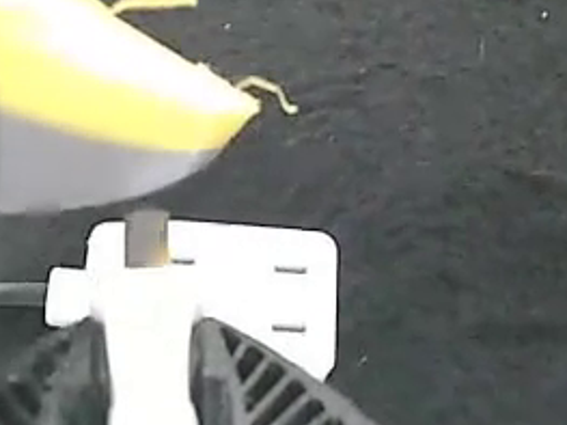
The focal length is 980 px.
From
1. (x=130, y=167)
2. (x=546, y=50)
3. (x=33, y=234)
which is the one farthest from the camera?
(x=546, y=50)

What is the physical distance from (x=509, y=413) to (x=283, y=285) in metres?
0.056

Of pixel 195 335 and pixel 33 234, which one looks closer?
pixel 195 335

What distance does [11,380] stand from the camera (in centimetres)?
11.0

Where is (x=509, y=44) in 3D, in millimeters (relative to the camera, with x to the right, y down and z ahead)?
(54, -40, 238)

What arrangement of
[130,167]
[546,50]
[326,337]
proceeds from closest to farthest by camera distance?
[130,167] → [326,337] → [546,50]

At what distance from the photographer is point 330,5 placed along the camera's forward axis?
23.6 centimetres

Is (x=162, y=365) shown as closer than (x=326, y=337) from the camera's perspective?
Yes

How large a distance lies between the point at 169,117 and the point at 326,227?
0.102 meters

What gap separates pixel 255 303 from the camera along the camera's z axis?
0.189m

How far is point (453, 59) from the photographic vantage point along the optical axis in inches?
9.25

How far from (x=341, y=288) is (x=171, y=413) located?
9.7cm

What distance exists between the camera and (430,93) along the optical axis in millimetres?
231

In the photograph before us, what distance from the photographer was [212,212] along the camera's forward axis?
0.703ft

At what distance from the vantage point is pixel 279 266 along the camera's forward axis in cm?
19.3

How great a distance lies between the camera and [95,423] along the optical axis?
0.115m

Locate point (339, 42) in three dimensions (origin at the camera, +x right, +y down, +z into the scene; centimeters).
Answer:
(1.3, -4.0, 23.3)

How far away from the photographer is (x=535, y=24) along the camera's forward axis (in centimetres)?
24.1

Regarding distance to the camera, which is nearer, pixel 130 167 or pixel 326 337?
pixel 130 167

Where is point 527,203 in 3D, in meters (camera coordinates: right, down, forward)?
(0.055, -0.002, 0.225)

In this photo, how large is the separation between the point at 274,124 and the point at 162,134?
106 mm

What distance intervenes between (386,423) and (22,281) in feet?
0.268

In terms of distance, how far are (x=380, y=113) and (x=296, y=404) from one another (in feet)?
0.424
